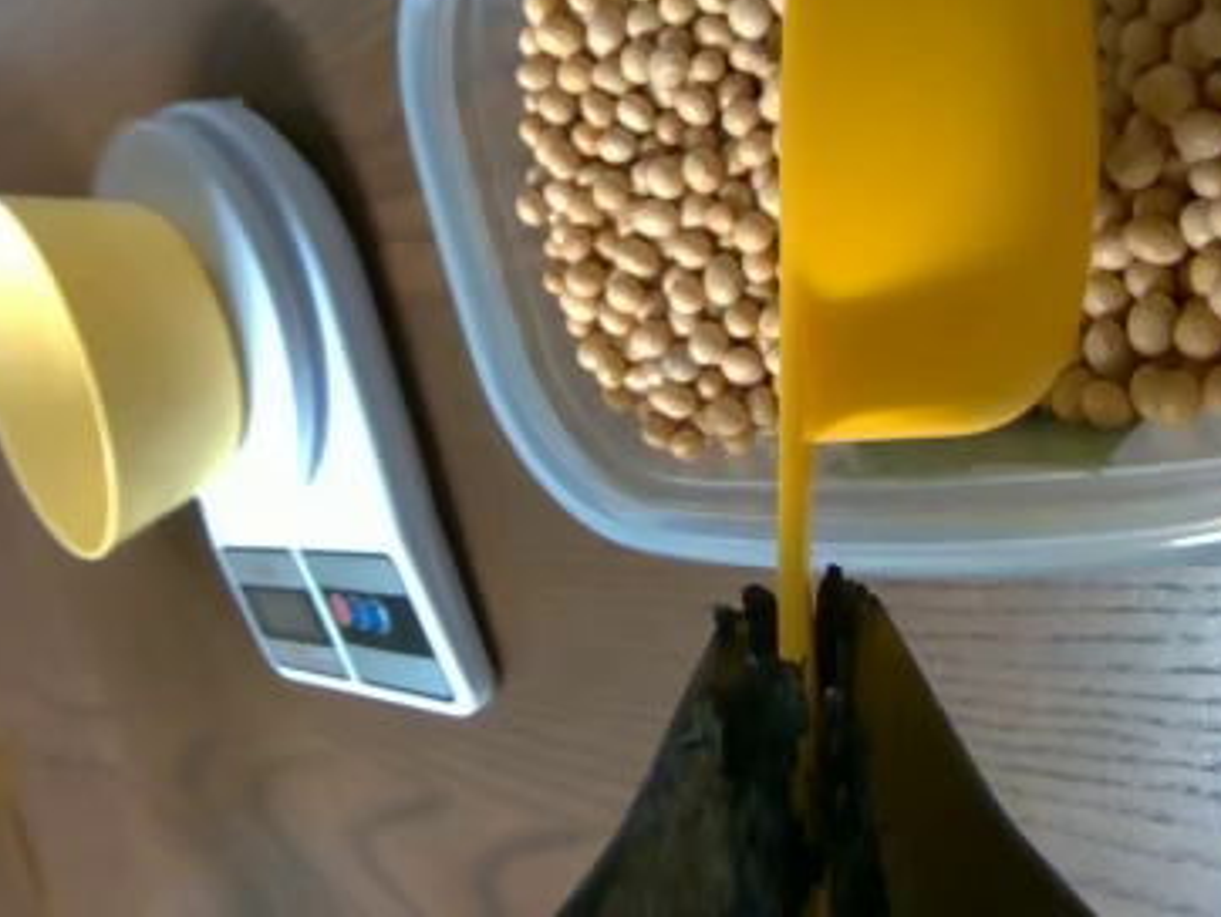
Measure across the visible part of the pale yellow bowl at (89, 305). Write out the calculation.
Actual size: about 10.1 cm
Opposite edges: (52, 202), (158, 518)
Size in the image = sqrt((158 - 52)^2 + (518 - 202)^2) = 333 px
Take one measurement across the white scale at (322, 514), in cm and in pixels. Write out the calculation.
Actual size: about 21.9 cm
Opposite edges: (186, 102), (383, 700)
Size in the image = sqrt((383 - 186)^2 + (700 - 102)^2) = 630 px
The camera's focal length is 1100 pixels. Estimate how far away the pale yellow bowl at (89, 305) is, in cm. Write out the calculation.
Depth = focal length * actual size / size in the image = 1100 * 10.1 / 333 = 33.4 cm
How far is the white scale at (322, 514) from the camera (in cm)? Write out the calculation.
Depth = focal length * actual size / size in the image = 1100 * 21.9 / 630 = 38.2 cm
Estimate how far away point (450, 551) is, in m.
0.36
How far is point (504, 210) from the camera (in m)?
0.20
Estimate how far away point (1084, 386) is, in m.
0.15
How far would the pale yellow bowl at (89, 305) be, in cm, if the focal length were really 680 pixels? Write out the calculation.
Depth = focal length * actual size / size in the image = 680 * 10.1 / 333 = 20.6 cm
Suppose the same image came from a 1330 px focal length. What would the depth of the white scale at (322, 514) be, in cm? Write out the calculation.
Depth = focal length * actual size / size in the image = 1330 * 21.9 / 630 = 46.2 cm
